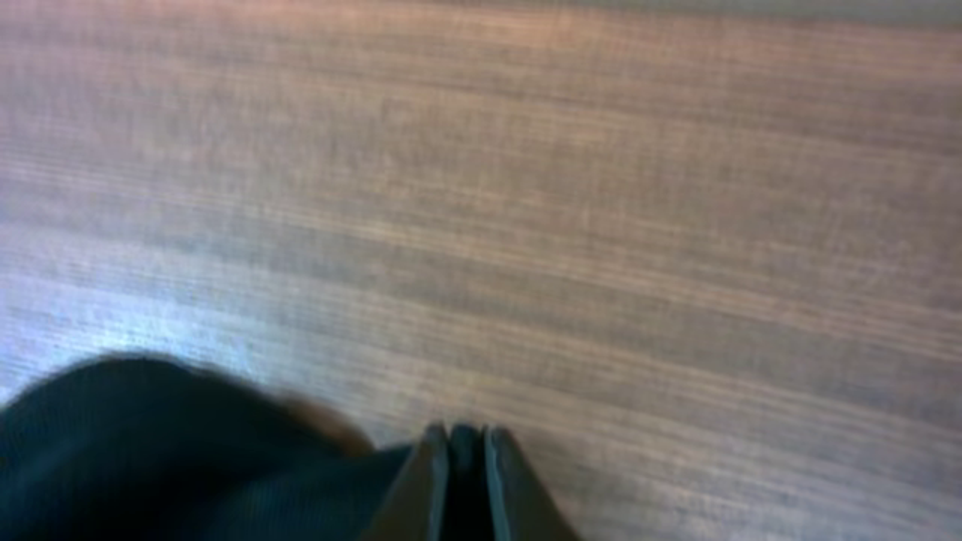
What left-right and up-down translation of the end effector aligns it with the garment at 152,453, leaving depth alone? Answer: 2.7 inches left / 0.3 inches down
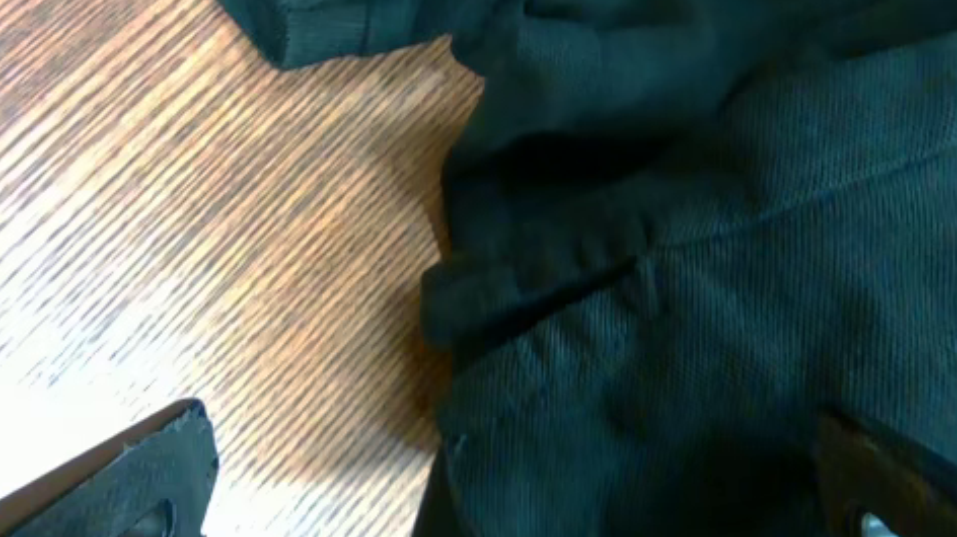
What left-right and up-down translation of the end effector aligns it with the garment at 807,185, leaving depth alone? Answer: 1.8 inches right / 1.2 inches up
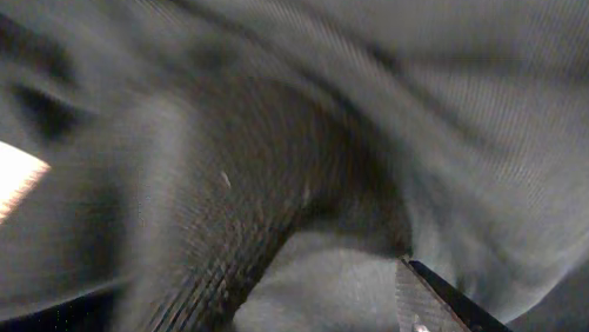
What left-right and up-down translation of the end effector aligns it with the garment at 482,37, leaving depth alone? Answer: 1.7 inches right / 2.2 inches up
